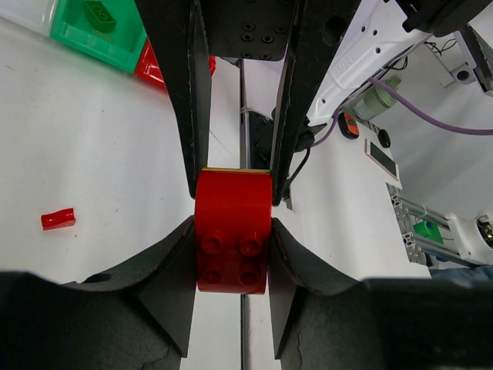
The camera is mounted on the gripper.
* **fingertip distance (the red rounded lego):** 2.4 cm
